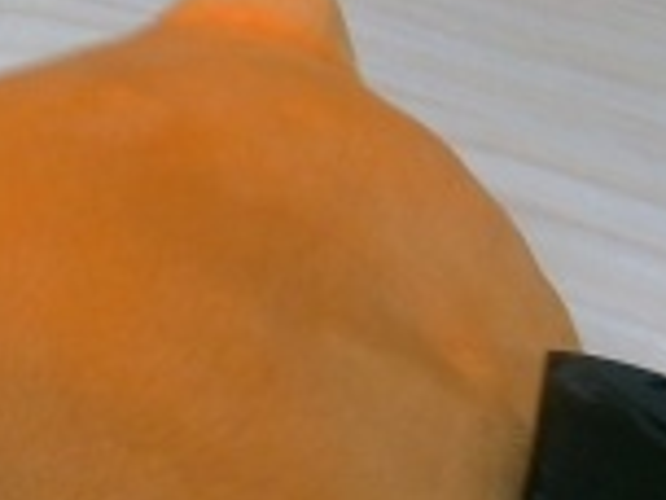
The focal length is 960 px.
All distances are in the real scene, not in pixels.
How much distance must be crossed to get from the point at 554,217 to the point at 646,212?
1.9cm

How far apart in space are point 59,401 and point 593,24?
0.191 metres

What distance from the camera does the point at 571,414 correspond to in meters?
0.098

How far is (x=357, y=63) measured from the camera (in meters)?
0.223

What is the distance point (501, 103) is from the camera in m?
0.242

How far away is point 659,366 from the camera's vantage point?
211 millimetres

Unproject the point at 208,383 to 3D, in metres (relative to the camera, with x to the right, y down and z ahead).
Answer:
(-0.014, 0.015, 0.105)

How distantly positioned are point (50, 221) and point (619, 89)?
164mm

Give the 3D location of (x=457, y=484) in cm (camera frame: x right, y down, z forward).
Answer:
(1.3, 2.5, 10.4)

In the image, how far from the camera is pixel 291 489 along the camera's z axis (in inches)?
3.90

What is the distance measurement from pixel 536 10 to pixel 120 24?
10.3cm

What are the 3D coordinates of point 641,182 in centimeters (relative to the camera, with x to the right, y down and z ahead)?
(6.6, -1.4, 23.4)

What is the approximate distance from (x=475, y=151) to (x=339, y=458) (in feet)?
0.471

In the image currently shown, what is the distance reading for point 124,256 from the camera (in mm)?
118

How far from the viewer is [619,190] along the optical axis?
23.2 cm

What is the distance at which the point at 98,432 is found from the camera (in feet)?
0.331

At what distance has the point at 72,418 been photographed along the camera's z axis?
4.01 inches
